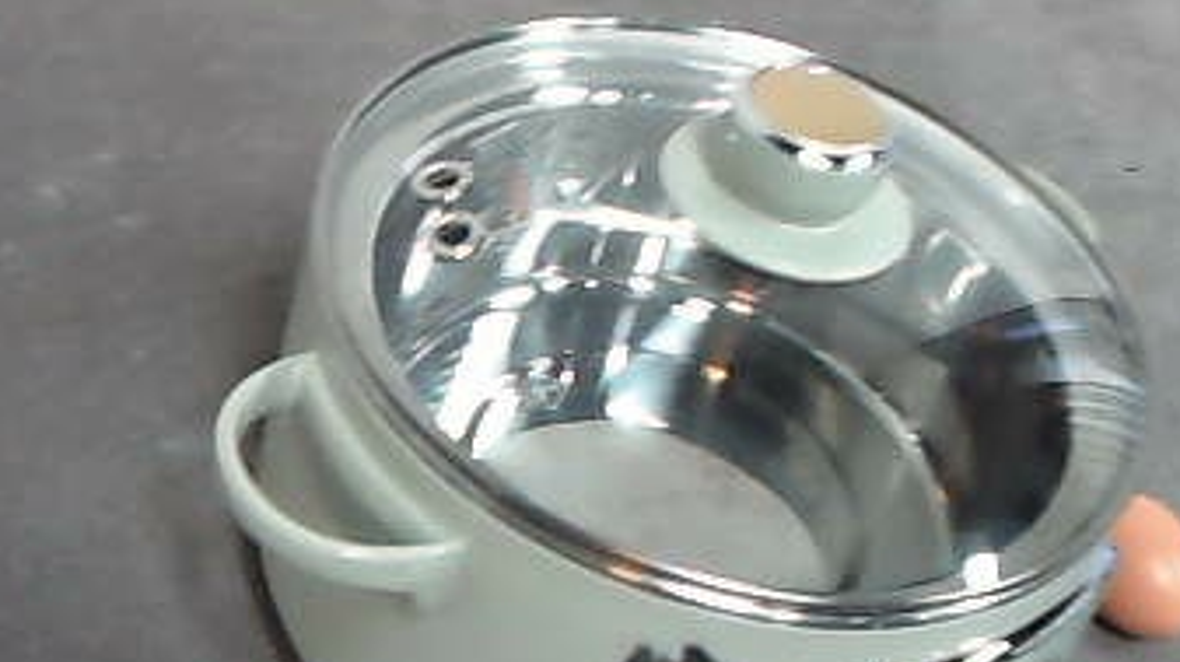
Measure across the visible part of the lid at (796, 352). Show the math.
True span ≈ 23.0 cm
Edge pixels: (338, 146), (1118, 497)
Span in the image = √((1118 - 338)² + (497 - 146)²) = 855 px
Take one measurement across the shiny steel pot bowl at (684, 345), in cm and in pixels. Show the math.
True span ≈ 24.6 cm
Edge pixels: (226, 406), (1136, 436)
Span in the image = √((1136 - 226)² + (436 - 406)²) = 910 px
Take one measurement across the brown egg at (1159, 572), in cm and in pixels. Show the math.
True span ≈ 4.5 cm
Edge pixels: (1150, 634), (1169, 510)
Span in the image = √((1169 - 1150)² + (634 - 510)²) = 125 px
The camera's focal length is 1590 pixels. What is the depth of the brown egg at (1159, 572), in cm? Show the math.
Distance from the camera = focal length × true span / span in the image = 1590 × 4.5 / 125 = 57.2 cm
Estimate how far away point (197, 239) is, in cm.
59.3
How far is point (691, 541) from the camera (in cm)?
53.8
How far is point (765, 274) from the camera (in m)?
0.400
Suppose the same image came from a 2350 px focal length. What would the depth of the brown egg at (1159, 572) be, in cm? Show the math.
Distance from the camera = focal length × true span / span in the image = 2350 × 4.5 / 125 = 84.6 cm
